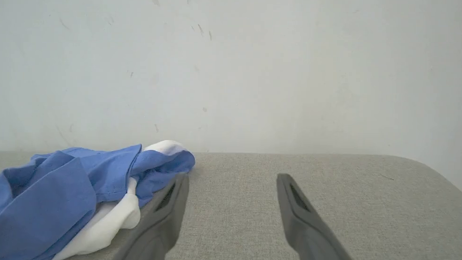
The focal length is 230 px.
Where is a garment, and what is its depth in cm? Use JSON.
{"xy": [50, 211], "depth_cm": 20.7}
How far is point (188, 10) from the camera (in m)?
0.43
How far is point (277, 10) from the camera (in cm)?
42.1
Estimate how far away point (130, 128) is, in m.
0.58
